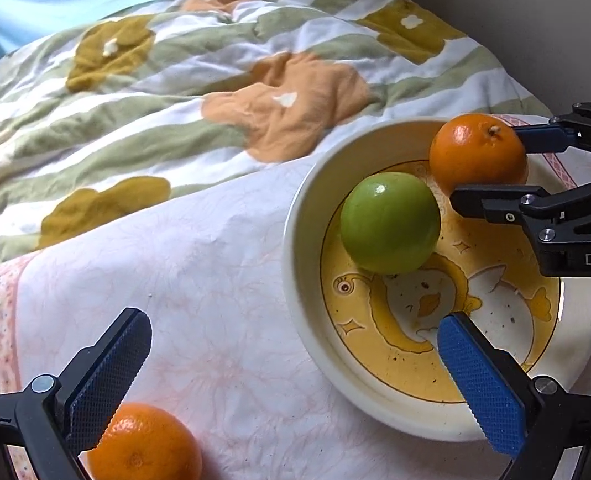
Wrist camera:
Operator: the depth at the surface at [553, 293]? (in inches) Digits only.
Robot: 6.7
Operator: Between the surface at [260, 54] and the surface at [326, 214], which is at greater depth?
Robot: surface at [260, 54]
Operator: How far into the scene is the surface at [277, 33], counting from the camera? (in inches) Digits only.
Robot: 22.9
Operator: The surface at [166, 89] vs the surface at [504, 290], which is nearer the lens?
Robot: surface at [504, 290]
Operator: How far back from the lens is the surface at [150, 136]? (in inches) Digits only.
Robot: 19.2
